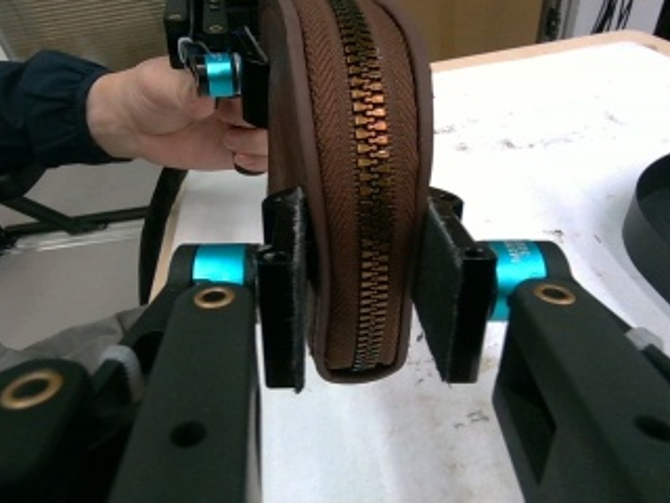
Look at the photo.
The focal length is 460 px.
Q1. depth of the spot at 317,462
Use cm. Reply in plain English.
A1. I'd estimate 19.8 cm.

Q2. What's the spatial distance between the spot at 528,82 and the pouch at 350,189 in cm? Reply in plain English.
A2. I'd say 46.0 cm.

Q3. Depth reading at the spot at 147,267 in cm? Reply in plain English.
A3. It's roughly 40.0 cm from the lens.

